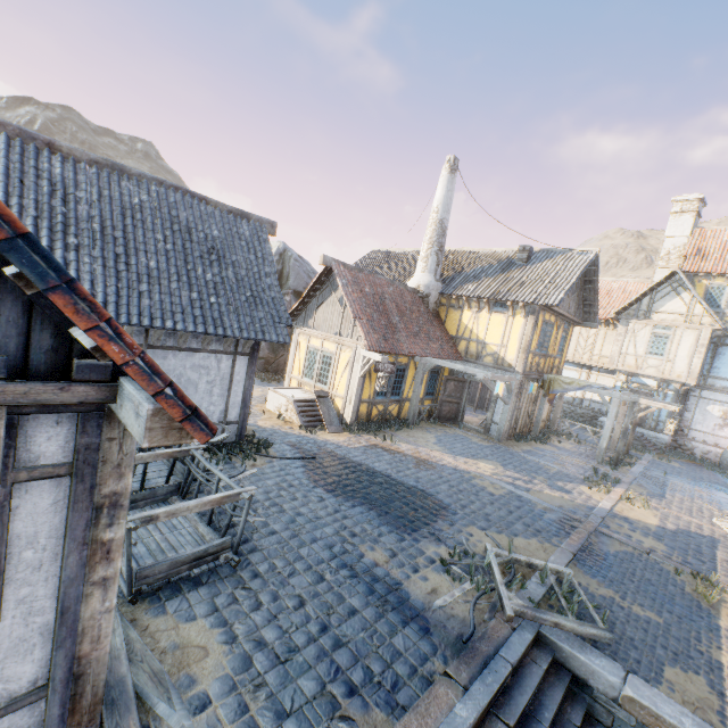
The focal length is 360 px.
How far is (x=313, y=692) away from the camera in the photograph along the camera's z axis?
3762 mm

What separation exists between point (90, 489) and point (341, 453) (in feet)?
26.8

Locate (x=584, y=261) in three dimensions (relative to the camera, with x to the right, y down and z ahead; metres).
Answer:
(9.44, -4.42, 15.62)

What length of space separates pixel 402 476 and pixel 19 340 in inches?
348

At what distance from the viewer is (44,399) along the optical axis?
2119 mm

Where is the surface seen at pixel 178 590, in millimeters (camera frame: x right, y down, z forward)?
(-2385, 2910, 4668)

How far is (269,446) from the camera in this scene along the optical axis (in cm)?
981

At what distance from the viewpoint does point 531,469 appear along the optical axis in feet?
41.2

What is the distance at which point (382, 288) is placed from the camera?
49.2ft

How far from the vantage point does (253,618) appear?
4.49 m

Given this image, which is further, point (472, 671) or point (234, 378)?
point (234, 378)

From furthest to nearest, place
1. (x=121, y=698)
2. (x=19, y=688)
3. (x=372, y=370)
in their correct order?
1. (x=372, y=370)
2. (x=121, y=698)
3. (x=19, y=688)

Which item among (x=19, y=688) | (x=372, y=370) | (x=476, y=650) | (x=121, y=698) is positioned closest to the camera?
(x=19, y=688)

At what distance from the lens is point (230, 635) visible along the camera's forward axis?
13.8ft

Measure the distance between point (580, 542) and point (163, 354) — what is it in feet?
32.6

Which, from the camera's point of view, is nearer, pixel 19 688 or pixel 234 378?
pixel 19 688

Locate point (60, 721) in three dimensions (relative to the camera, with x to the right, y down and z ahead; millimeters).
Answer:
(-2365, 2791, 2840)

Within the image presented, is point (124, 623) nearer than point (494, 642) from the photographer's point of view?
Yes

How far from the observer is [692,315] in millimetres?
19578

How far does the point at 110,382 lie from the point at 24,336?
1.63 feet

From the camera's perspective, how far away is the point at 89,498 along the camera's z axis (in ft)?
8.66

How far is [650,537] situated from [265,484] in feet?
31.0

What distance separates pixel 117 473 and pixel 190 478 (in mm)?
3991
